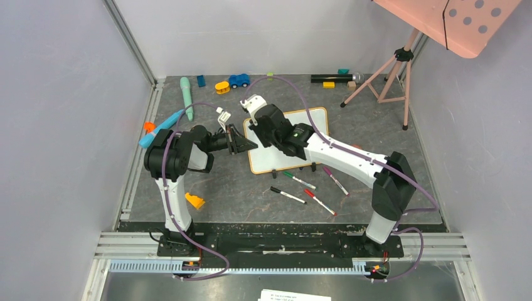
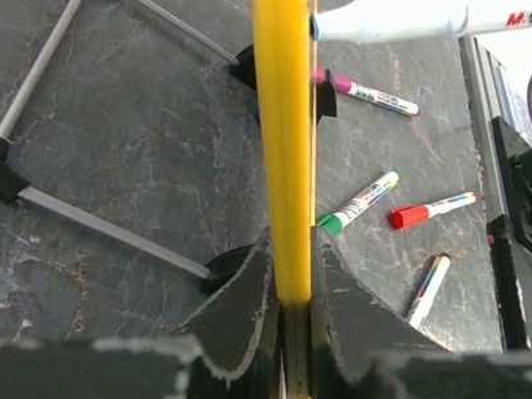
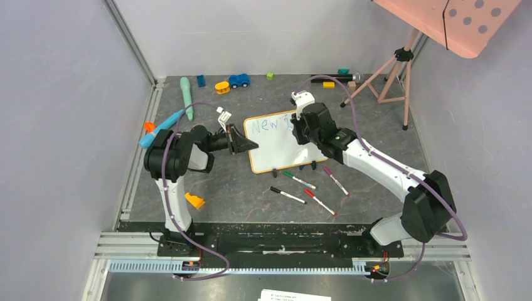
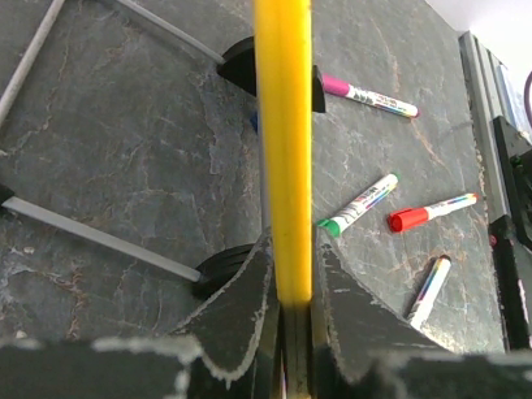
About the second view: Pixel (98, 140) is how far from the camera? ~25.0 centimetres
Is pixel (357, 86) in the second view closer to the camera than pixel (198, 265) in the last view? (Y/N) N
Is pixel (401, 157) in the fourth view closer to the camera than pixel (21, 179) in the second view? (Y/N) N
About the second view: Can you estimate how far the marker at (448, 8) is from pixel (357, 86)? ~33.3 centimetres
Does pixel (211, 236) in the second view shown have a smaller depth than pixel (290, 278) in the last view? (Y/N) N
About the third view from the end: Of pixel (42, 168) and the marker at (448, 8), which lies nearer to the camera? the marker at (448, 8)
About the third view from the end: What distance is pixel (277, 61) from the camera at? ~6.0 centimetres
